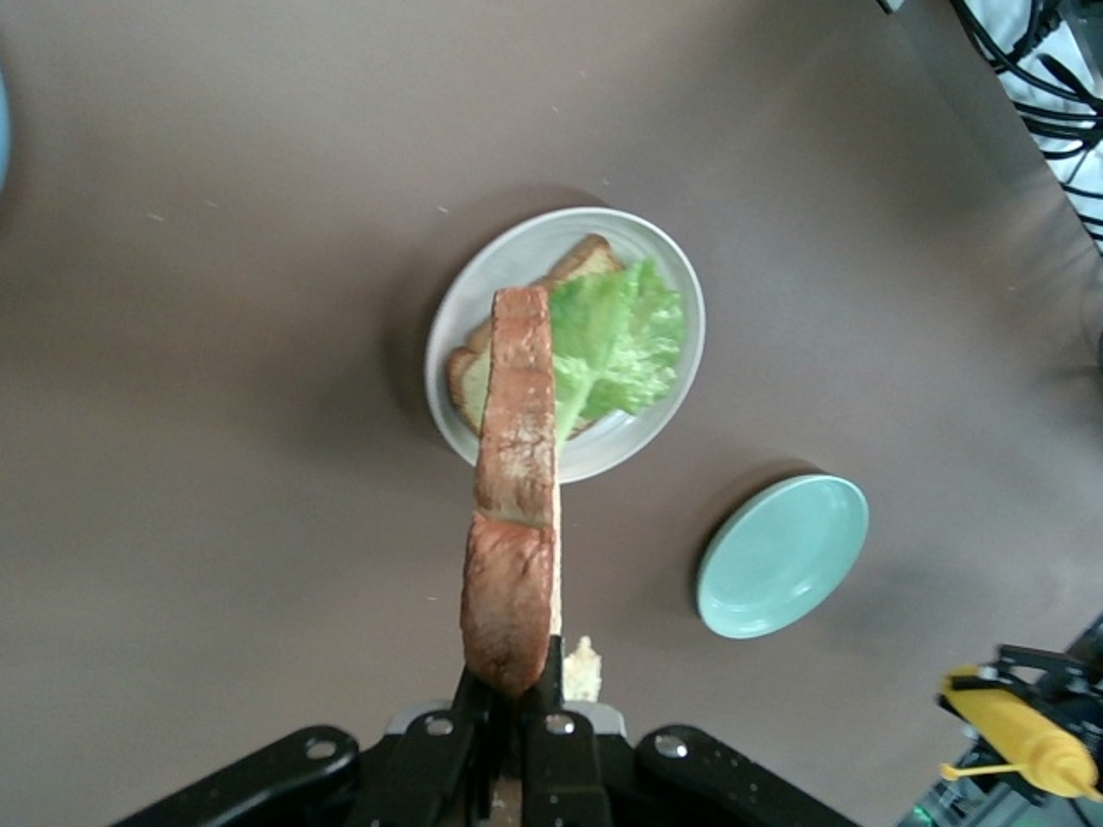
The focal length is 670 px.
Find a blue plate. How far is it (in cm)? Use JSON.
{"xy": [783, 552], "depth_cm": 69.1}
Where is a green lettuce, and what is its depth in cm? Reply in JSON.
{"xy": [617, 326], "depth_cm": 42.3}
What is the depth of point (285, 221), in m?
0.360
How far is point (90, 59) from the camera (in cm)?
29.6
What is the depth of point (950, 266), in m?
0.585
